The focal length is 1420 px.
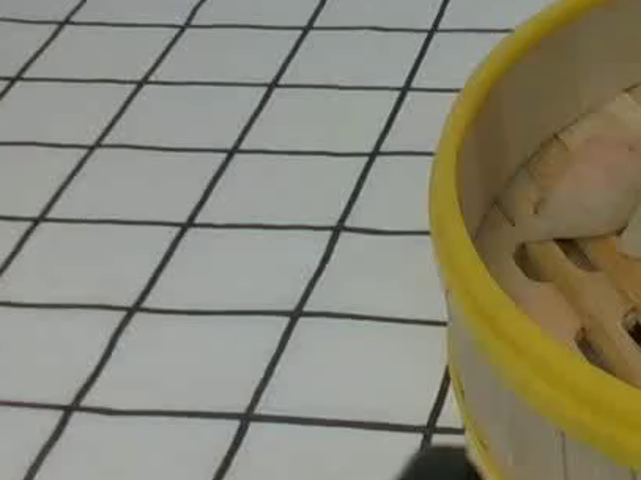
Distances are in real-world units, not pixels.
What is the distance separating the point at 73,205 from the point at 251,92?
7.5 centimetres

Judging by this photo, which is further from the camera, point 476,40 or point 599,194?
point 476,40

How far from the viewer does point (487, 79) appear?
1.181 feet

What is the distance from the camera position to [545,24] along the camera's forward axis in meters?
0.378

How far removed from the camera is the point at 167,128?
48.4 centimetres

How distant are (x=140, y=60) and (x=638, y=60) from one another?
0.194 m

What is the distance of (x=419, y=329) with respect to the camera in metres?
0.381

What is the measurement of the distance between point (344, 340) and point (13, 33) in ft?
0.759

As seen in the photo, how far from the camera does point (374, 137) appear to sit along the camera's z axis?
0.458m

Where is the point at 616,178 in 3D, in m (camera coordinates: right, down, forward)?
(0.075, -0.016, 0.357)

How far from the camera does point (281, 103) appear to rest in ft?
1.592

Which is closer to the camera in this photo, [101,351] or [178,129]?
[101,351]

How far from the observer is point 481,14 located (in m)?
0.512

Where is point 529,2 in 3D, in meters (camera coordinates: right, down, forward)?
(0.075, -0.087, 0.514)

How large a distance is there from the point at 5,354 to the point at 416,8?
0.203 m

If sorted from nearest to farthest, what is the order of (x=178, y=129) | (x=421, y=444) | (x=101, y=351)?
(x=421, y=444), (x=101, y=351), (x=178, y=129)

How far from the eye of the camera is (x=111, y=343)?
1.313ft

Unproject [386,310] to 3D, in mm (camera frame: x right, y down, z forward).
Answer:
(18, 19, 389)

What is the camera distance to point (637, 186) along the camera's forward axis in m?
0.357

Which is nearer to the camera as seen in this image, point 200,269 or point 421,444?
point 421,444

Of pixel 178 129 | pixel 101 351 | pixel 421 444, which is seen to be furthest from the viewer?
pixel 178 129

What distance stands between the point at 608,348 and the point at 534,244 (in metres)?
0.042

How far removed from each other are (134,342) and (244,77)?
0.445 feet
